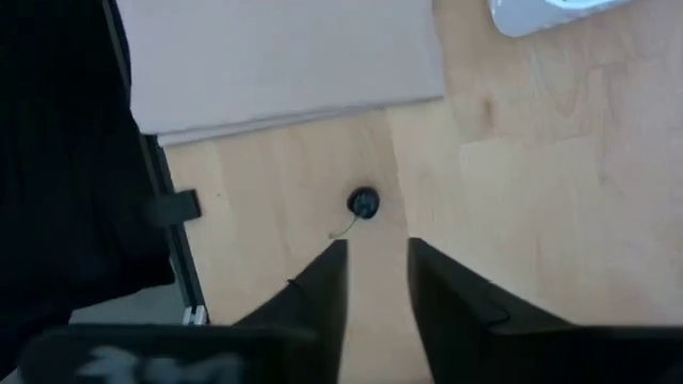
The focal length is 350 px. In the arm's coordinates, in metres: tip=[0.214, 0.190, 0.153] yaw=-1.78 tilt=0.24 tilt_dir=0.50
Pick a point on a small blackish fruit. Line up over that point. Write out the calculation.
Small blackish fruit: pixel (365, 203)
Going straight down, the gripper lands at: (391, 182)
Gap right in the picture ≈ -0.018 m
Gap up in the picture ≈ -0.014 m
Picture right, in the arm's axes = (cos(yaw), sin(yaw)) = (cos(-1.78), sin(-1.78)) = (-0.208, -0.978)
Picture up, in the arm's axes = (-sin(yaw), cos(yaw)) = (0.978, -0.208)
Move = gap right × picture right + gap up × picture up = -0.018 × (-0.208, -0.978) + (-0.014) × (0.978, -0.208) = (-0.010, 0.021) m
Target = tip + move = (0.214, 0.190) + (-0.010, 0.021) = (0.204, 0.211) m
Distance to move = √((-0.010)² + 0.021²) = 0.023 m
Lined up already (within 0.02 m)? 0.023 ≥ 0.02, so no
